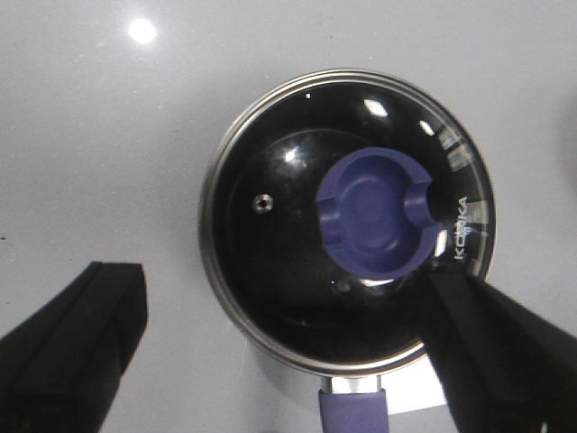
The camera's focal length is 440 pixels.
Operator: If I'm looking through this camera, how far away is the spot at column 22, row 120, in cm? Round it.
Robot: 32
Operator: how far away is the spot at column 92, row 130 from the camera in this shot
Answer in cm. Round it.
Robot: 33
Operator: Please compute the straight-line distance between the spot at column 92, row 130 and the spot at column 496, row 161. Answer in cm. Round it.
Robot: 32
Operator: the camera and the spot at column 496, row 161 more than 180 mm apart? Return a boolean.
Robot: true
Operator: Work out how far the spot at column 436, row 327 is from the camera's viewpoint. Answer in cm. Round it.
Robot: 10
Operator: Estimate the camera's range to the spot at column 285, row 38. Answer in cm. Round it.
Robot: 35
